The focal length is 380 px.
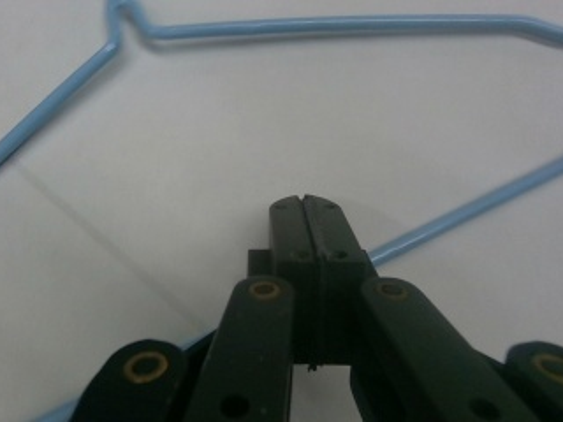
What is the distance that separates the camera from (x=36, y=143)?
0.386 feet

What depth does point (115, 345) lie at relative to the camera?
103 millimetres

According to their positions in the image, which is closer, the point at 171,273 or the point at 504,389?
the point at 504,389

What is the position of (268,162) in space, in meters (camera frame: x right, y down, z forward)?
(-0.004, -0.015, 0.118)

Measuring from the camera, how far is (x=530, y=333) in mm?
107

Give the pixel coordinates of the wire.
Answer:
(500, 196)

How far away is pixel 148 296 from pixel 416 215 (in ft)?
0.267

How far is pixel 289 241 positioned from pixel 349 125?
57mm

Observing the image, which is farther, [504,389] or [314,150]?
[314,150]

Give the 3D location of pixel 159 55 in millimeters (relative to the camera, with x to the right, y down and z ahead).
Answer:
(-41, -53, 127)

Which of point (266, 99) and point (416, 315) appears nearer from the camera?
point (416, 315)

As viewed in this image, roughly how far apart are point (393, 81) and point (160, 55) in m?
0.078

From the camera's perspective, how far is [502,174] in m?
0.120

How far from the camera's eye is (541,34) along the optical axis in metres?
0.134

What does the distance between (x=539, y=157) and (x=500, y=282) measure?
43 mm

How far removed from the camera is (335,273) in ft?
0.242

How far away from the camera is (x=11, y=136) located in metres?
0.118

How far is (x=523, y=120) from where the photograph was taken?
12.5 cm
